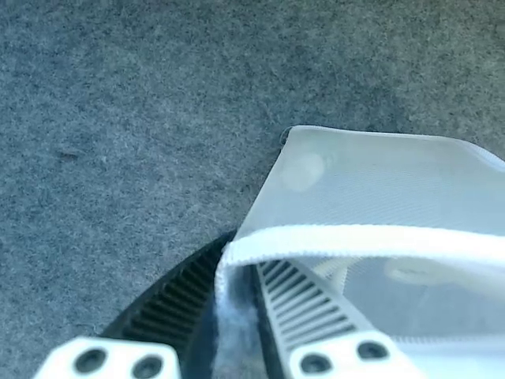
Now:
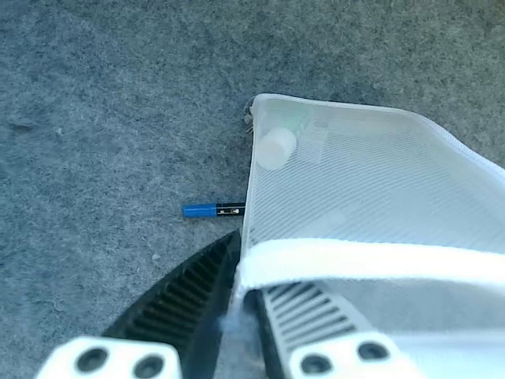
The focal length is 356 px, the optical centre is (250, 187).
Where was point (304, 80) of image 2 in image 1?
[340, 111]
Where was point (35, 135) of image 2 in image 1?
[80, 163]
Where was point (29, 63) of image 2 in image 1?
[77, 94]
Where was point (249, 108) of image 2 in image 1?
[286, 139]
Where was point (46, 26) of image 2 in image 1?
[94, 58]
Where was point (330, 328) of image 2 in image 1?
on the gripper
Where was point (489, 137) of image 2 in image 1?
out of view
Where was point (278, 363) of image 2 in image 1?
on the gripper
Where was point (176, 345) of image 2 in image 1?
on the gripper
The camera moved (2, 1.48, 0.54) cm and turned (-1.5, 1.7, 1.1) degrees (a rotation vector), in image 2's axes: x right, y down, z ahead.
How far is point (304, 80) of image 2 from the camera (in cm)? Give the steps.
Same point in image 1: (340, 111)
Lens distortion: small
Corrected for the turn = (340, 111) rotated by (1.5, -1.7, -1.1) degrees = (328, 100)
Disparity in x = 328 - 304 = 24 px
Pixels from centre = 328 - 250 = 78 px
Depth = (focal length * move right - pixels from centre * move ahead) / disparity = (356 * 2 - 78 * 0.54) / 24 = (712 - 42.12) / 24 = 669.88 / 24 = 27.9 cm
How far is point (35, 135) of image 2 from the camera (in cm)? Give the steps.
Same point in image 1: (80, 163)
Lens distortion: small
Corrected for the turn = (80, 163) rotated by (1.5, -1.7, -1.1) degrees = (66, 157)
Disparity in x = 66 - 35 = 31 px
Pixels from centre = 66 - 250 = -184 px
Depth = (focal length * move right - pixels from centre * move ahead) / disparity = (356 * 2 - (-184) * 0.54) / 31 = (712 - (-99.36)) / 31 = 811.36 / 31 = 26.2 cm
